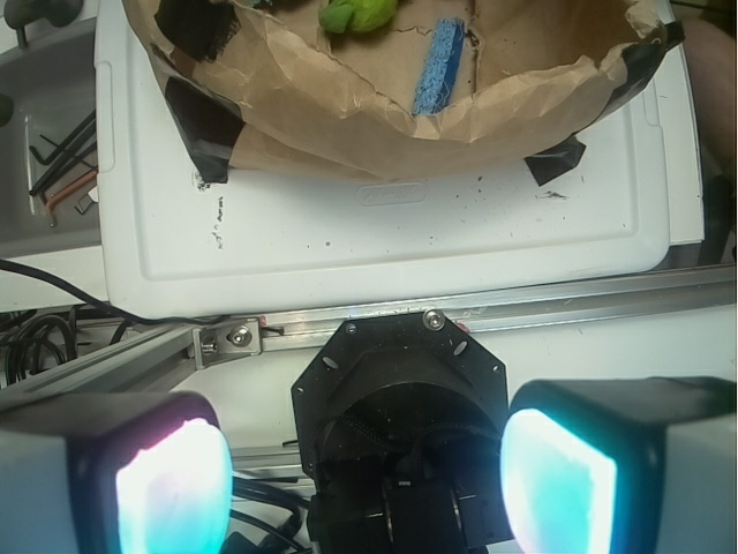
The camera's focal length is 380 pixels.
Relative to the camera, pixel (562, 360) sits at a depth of twenty-eight centimetres.
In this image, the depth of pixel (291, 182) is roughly twenty-seven centimetres.
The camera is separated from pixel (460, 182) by twenty-six centimetres.
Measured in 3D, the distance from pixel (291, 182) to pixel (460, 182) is twelve centimetres.
